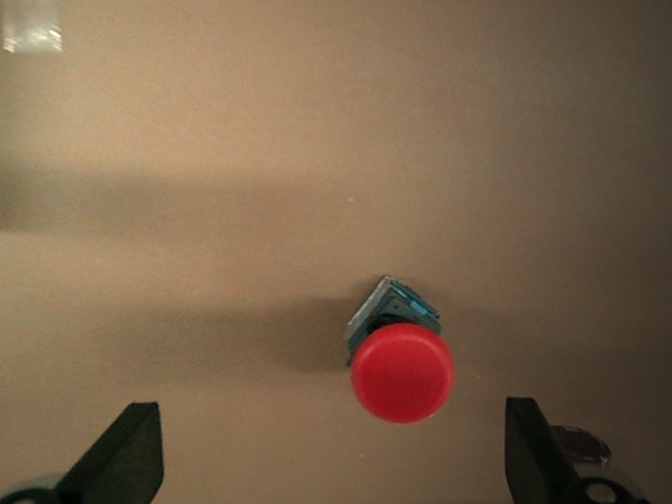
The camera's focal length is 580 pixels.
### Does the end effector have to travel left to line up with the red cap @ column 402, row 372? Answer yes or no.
No

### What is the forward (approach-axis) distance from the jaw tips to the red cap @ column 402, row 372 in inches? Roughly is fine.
That'd be 2 in.

